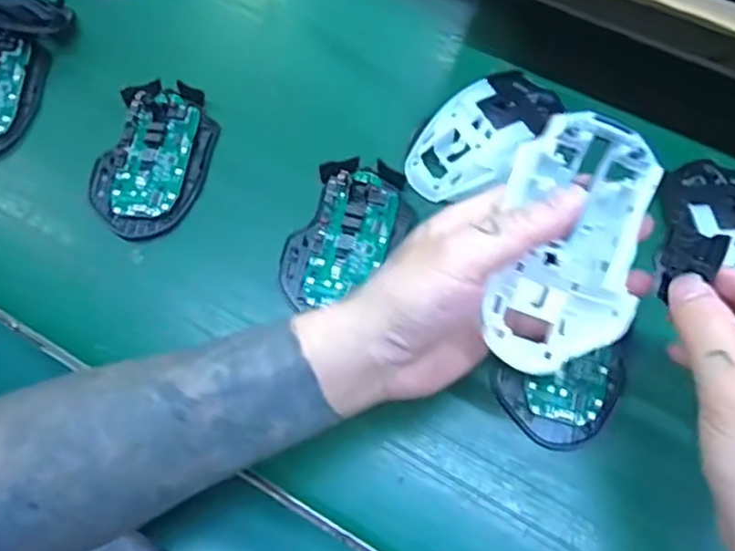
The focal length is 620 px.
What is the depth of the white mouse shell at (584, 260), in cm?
28.6
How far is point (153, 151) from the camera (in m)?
0.41
